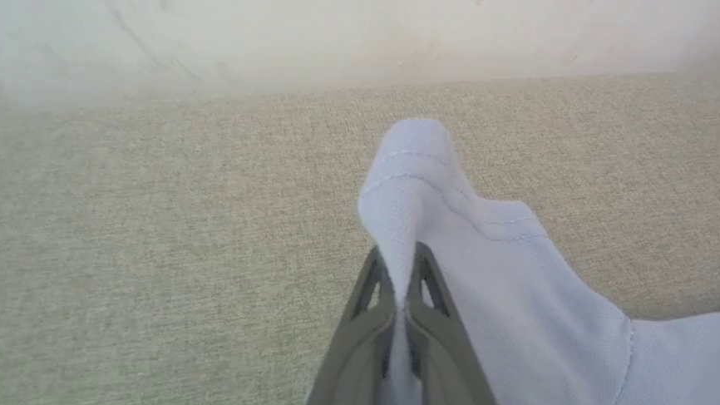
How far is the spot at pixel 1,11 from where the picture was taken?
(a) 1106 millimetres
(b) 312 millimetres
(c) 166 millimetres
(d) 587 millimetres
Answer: (b) 312 millimetres
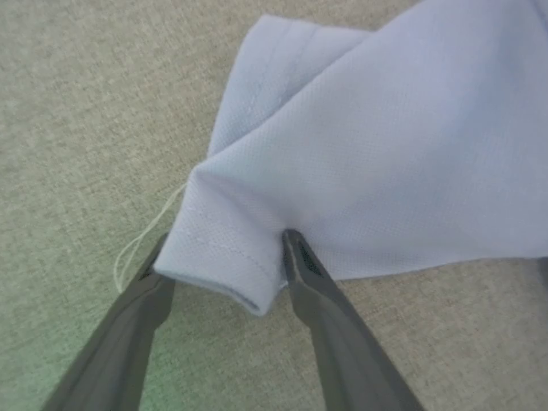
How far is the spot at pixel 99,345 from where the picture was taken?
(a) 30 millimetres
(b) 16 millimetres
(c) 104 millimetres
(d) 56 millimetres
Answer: (d) 56 millimetres
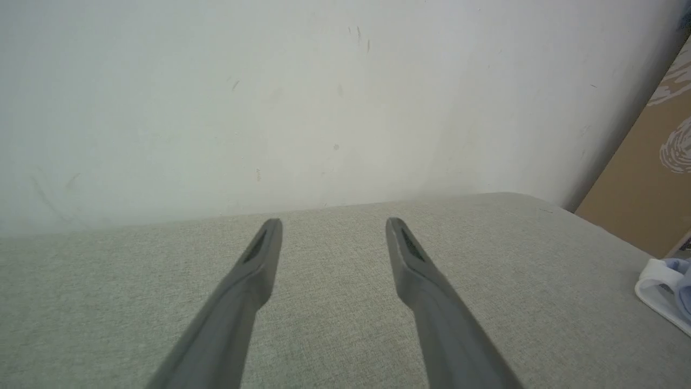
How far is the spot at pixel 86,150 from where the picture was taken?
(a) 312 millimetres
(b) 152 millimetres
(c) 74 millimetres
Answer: (a) 312 millimetres
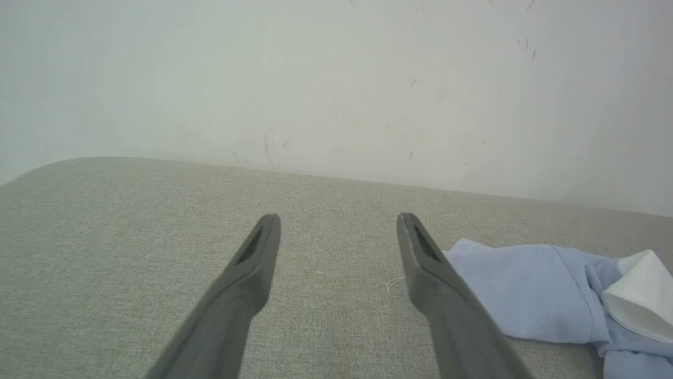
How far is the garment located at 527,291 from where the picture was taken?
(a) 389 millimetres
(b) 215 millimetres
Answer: (b) 215 millimetres
